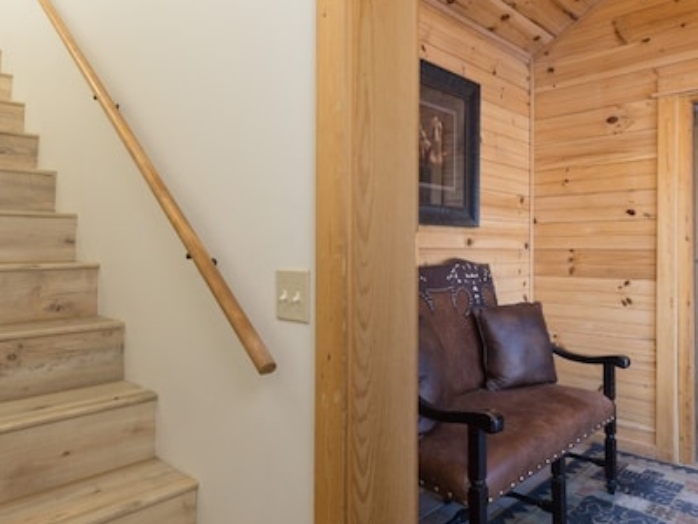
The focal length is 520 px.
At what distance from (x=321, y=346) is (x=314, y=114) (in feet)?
1.68

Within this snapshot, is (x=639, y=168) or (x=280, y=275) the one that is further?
(x=639, y=168)

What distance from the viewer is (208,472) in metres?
1.56

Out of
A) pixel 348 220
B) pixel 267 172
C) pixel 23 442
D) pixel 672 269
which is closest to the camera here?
pixel 348 220

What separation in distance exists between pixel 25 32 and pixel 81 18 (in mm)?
802

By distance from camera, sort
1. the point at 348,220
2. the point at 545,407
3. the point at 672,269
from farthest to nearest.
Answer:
1. the point at 672,269
2. the point at 545,407
3. the point at 348,220

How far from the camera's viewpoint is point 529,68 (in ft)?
11.6

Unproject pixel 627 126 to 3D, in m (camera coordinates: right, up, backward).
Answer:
(1.76, 0.85, -3.13)

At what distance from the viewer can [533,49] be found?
347 cm

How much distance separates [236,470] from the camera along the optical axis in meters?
1.45

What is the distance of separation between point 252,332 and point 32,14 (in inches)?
97.5

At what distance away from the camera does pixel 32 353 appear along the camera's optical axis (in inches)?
71.2

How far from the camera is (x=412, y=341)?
4.06 feet

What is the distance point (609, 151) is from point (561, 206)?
1.54ft

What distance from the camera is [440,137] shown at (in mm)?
2850

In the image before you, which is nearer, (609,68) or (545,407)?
(545,407)

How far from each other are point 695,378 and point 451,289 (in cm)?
177

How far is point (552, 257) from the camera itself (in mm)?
3490

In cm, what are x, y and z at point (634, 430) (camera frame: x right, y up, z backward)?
(179, -105, -314)

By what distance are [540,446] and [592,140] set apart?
2.15 metres

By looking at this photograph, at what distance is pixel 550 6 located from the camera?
10.3ft

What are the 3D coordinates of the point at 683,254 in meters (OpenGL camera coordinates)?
(1.97, 0.05, -2.90)
